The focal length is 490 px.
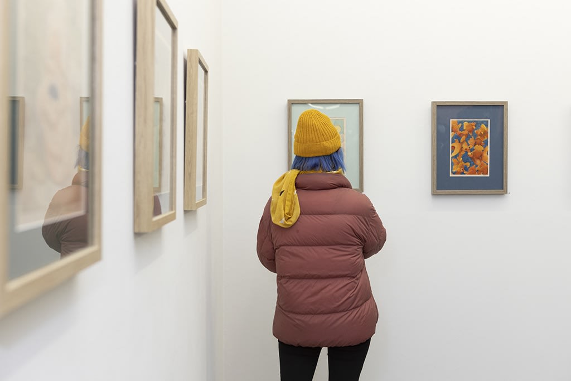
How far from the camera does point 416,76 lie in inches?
107

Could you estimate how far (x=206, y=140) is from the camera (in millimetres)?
1968

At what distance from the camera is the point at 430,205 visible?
2.73m

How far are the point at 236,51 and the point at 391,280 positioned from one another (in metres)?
1.54

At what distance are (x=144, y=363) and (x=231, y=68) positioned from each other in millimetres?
1910

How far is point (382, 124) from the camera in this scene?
2.72m

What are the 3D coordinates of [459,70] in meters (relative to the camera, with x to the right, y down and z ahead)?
(0.96, -0.66, 2.72)

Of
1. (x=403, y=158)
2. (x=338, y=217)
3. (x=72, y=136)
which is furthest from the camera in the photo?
(x=403, y=158)

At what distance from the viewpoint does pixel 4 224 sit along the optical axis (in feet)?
1.53

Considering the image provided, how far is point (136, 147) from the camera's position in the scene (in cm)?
97

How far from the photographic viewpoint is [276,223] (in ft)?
6.28

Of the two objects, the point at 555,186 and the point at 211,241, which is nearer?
the point at 211,241

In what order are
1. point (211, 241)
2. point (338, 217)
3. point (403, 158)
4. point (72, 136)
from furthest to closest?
point (403, 158), point (211, 241), point (338, 217), point (72, 136)

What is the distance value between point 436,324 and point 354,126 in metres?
1.21

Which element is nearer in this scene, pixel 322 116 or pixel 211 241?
pixel 322 116

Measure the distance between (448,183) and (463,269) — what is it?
50cm

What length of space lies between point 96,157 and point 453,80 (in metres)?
2.40

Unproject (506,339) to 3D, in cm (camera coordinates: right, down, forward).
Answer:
(125, 84, 279)

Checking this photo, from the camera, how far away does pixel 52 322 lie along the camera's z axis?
613mm

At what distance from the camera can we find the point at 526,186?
109 inches

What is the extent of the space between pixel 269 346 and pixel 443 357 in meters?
0.99

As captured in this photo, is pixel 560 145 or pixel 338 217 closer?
pixel 338 217

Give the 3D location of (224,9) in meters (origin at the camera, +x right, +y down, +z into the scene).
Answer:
(-0.33, -0.99, 2.69)
